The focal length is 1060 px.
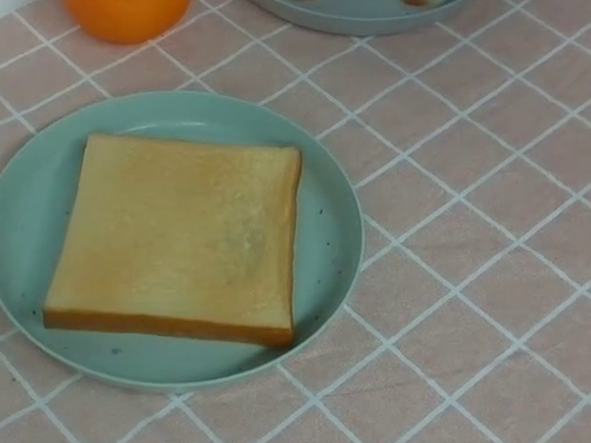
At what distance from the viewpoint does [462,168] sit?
61.8 cm

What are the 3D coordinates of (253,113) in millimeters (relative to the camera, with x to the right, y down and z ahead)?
(-24, -61, 597)

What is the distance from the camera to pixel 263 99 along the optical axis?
2.109ft

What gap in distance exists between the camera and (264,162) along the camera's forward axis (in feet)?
1.826

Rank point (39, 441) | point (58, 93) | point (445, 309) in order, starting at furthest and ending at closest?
1. point (58, 93)
2. point (445, 309)
3. point (39, 441)

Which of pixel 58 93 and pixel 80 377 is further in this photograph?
pixel 58 93

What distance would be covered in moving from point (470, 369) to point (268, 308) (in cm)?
10.5

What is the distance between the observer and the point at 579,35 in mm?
710

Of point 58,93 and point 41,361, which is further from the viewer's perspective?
point 58,93

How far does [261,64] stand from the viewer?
66.5cm

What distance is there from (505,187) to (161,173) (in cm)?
19.7

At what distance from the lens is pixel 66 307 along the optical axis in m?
0.491

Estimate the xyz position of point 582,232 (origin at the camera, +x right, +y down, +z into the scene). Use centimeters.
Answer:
(15.5, 0.6, 59.3)

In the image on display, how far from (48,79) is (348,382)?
0.271m

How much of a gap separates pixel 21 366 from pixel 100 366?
0.125ft

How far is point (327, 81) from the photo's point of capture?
0.660m

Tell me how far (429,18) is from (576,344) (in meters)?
0.239

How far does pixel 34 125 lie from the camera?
1.997ft

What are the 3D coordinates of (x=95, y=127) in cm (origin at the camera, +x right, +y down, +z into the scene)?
(-11.1, -5.3, 58.7)

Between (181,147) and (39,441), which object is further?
(181,147)

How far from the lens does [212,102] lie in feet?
1.970

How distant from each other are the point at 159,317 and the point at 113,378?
3.5cm

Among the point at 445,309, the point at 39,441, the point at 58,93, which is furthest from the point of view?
the point at 58,93
